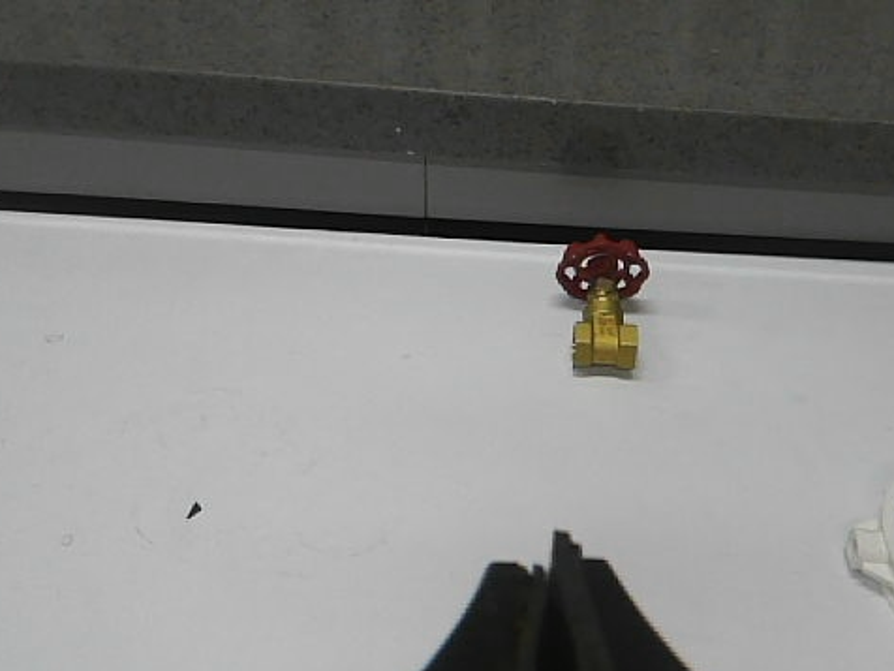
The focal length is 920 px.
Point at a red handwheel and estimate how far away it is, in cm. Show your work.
Position in the image: (603, 258)
Endpoints: (558, 268), (646, 264)
Apparent span = sqrt((646 - 558)**2 + (268 - 264)**2) = 88 px
Physical span ~ 5.0 cm
Depth = focal length * physical span / apparent span = 920 * 5.0 / 88 = 52.3 cm
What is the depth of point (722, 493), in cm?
43.9
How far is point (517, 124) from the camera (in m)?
0.524
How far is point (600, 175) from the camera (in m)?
0.551
